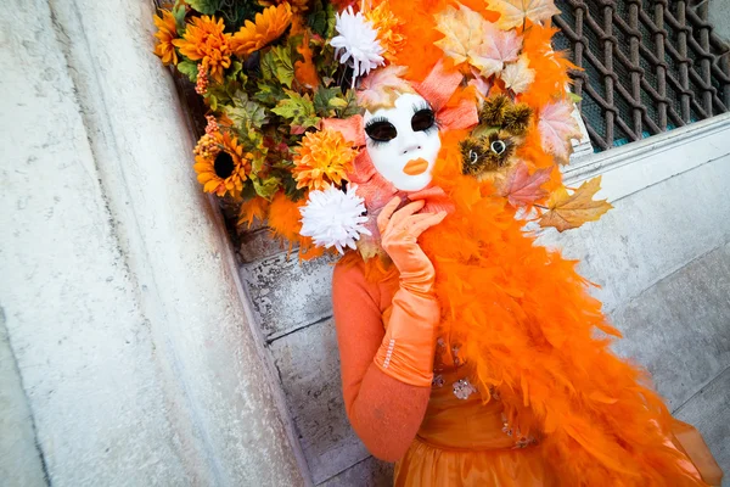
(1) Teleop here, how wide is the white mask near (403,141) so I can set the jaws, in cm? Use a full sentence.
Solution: The real width of the white mask near (403,141) is roughly 15.3 cm.
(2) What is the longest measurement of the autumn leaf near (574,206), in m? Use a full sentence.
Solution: End to end, the autumn leaf near (574,206) spans about 0.156 m.
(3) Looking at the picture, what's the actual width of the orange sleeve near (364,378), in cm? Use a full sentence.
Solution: From the image, the width of the orange sleeve near (364,378) is estimated at 17.0 cm.
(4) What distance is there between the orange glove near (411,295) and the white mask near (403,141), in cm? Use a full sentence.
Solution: Measured in 3D, the distance from the orange glove near (411,295) to the white mask near (403,141) is 32.1 cm.
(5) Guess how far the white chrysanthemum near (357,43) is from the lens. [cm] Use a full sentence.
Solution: From the viewpoint of this photo, the white chrysanthemum near (357,43) is 91.9 cm away.
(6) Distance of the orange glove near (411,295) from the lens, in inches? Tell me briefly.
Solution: The orange glove near (411,295) sits 35.4 in from the camera.
